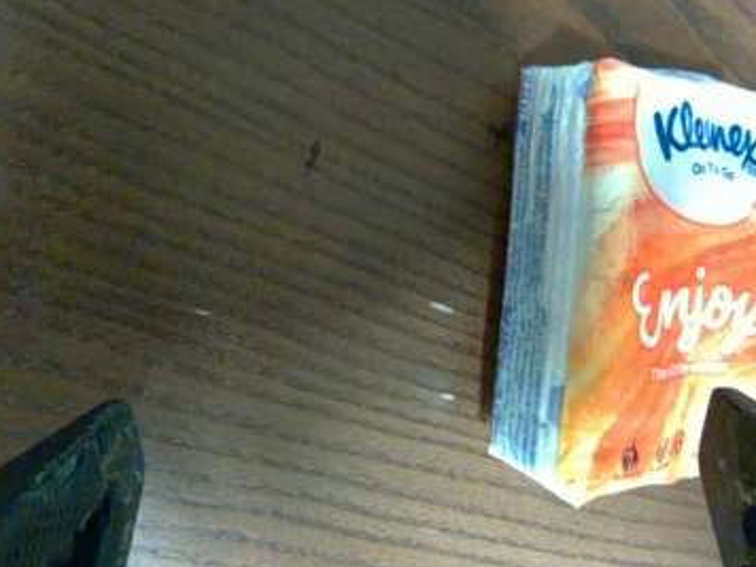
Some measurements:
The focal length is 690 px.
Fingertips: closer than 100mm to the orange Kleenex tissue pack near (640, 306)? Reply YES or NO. YES
